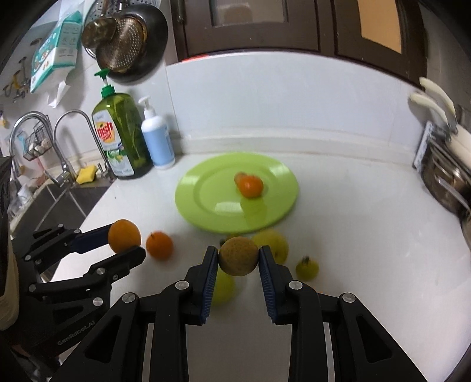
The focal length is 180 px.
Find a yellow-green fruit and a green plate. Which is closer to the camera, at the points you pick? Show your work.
Yellow-green fruit: at (270, 238), depth ≈ 20.4 cm
Green plate: at (208, 198), depth ≈ 32.5 cm
Compare the depths: 20.4 < 32.5
Closer: yellow-green fruit
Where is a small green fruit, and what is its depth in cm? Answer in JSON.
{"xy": [306, 268], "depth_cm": 19.2}
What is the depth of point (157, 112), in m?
0.408
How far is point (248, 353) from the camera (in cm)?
14.5
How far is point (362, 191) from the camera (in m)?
0.310
